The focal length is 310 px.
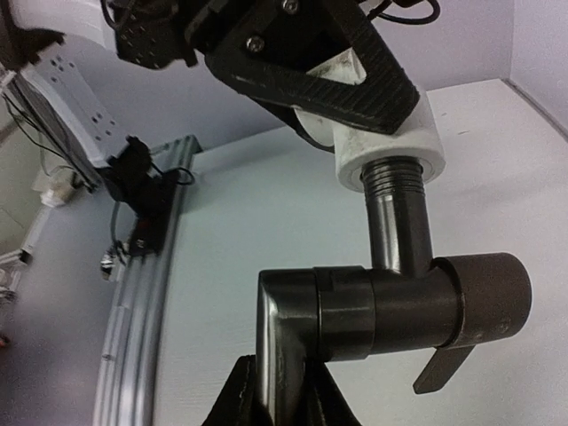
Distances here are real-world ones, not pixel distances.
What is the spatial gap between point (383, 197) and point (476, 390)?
0.28m

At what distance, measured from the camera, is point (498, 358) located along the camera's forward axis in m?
0.23

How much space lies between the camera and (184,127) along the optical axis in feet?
2.08

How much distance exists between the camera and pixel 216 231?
476 millimetres

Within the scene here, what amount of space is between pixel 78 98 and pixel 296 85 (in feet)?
1.30

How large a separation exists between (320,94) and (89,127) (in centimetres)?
40.3

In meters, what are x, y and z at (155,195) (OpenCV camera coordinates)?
(-0.214, -0.031, 0.509)

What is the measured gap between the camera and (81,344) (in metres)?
0.40

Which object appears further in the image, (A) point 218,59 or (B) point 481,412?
(B) point 481,412

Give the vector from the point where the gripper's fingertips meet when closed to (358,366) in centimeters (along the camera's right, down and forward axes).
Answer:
(8.2, 10.7, 18.8)

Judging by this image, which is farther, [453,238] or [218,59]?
[453,238]

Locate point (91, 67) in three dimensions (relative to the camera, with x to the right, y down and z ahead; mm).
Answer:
(-384, -301, 503)

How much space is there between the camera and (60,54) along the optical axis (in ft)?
0.99

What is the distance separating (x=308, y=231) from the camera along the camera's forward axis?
41.9 cm

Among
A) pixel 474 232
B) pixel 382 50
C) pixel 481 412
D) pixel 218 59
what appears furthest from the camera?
pixel 474 232

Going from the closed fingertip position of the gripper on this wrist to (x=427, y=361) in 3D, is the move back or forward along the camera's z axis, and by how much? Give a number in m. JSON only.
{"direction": "forward", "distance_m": 0.167}

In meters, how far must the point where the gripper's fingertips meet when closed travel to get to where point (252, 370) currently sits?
0.02

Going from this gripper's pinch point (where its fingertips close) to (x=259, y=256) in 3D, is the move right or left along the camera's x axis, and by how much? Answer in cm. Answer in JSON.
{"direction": "left", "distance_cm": 2.7}

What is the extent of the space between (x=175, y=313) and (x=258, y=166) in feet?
0.96

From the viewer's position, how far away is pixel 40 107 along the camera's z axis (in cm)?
52.1

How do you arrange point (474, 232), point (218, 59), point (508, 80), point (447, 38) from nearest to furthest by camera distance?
point (218, 59) → point (474, 232) → point (447, 38) → point (508, 80)

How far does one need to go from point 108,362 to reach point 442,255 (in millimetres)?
470

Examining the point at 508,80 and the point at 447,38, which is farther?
the point at 508,80

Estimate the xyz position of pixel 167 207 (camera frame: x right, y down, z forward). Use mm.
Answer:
(-199, -11, 527)

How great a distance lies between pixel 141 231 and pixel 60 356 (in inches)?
10.77

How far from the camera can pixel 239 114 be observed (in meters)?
0.61

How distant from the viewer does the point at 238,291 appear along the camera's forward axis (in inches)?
15.40
